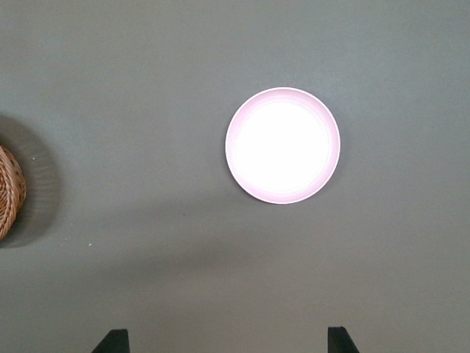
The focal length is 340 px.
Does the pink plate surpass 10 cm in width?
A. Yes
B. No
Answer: A
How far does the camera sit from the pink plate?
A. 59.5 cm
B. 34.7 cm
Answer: A
